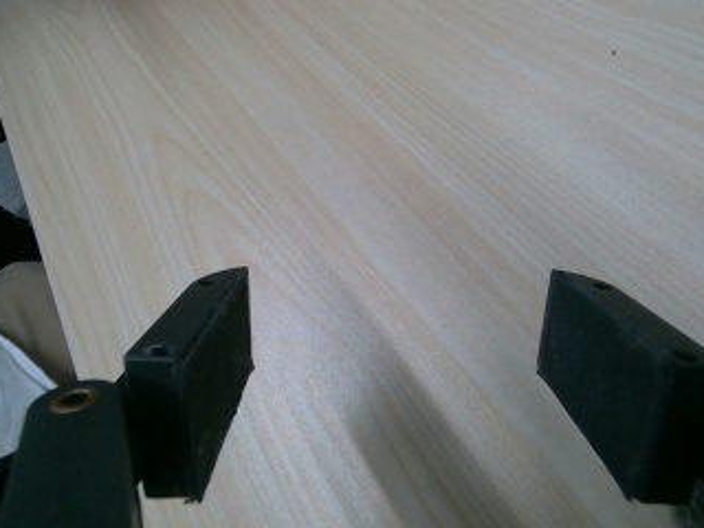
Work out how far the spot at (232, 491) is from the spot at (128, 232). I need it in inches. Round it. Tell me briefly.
About 4 inches apart.
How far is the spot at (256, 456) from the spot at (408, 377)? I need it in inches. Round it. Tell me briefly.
2 inches
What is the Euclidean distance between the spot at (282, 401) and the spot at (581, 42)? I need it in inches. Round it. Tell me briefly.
roughly 6 inches
